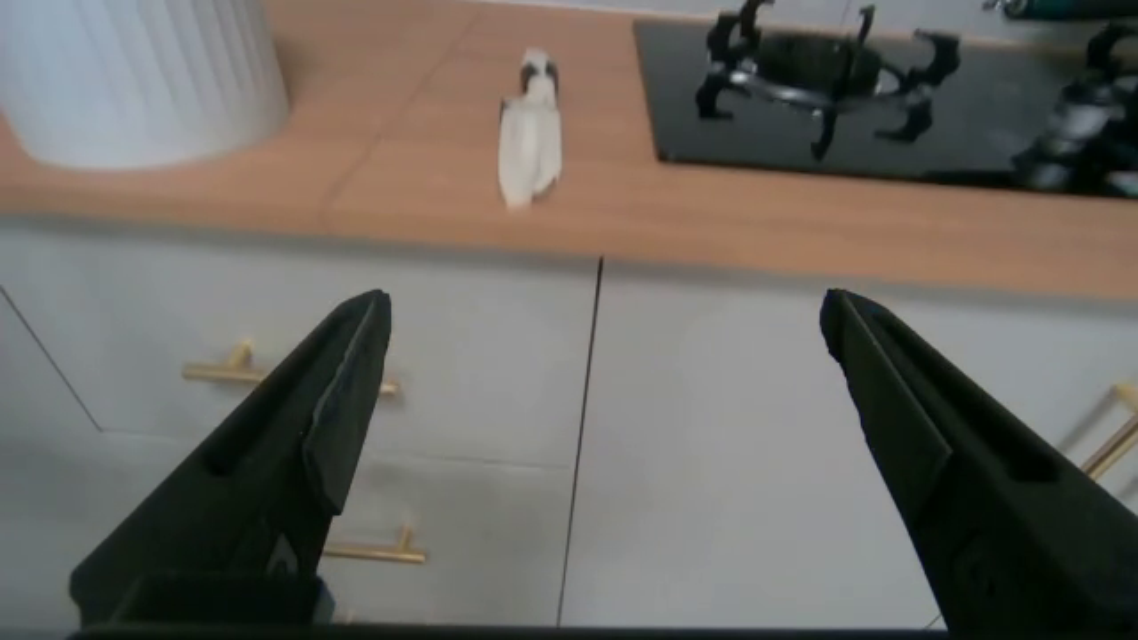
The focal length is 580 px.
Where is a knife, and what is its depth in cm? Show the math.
Position in the image: (528, 143)
Edges: (500, 129), (560, 129)
Apparent span = 560 - 500 = 60 px
Physical span ≈ 4.0 cm
Distance = focal length × physical span / apparent span = 580 × 4.0 / 60 = 38.7 cm
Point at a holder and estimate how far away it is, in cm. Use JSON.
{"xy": [143, 80], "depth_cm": 32.0}
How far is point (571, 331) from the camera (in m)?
0.42
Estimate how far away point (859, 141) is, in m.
0.44
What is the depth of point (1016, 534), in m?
0.07
